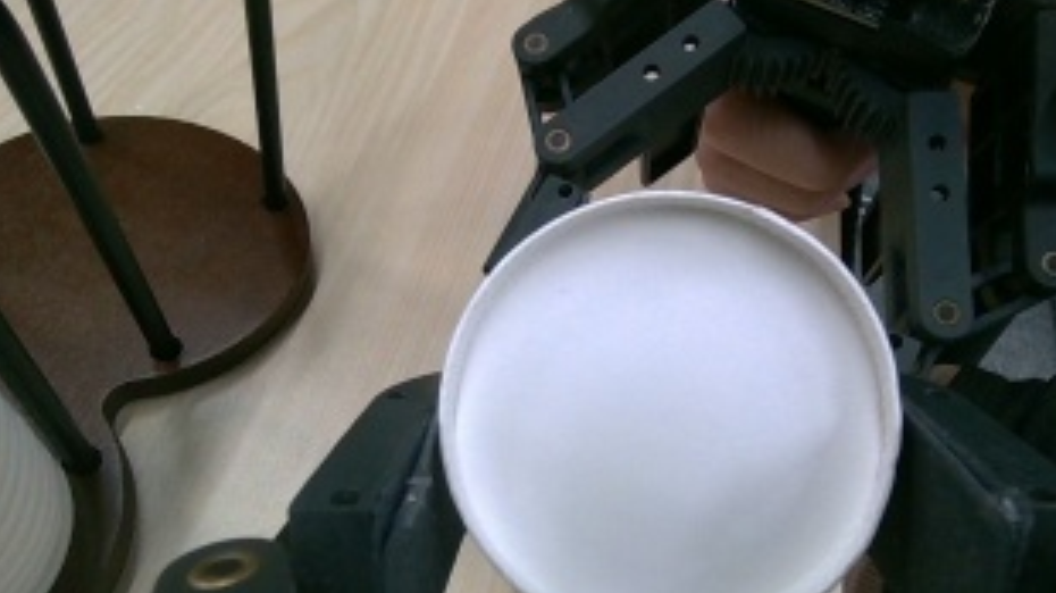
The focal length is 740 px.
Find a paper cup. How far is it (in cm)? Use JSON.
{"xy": [672, 400], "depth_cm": 7.8}
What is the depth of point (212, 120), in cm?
27.2
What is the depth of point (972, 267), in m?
0.14
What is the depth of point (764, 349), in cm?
7.6
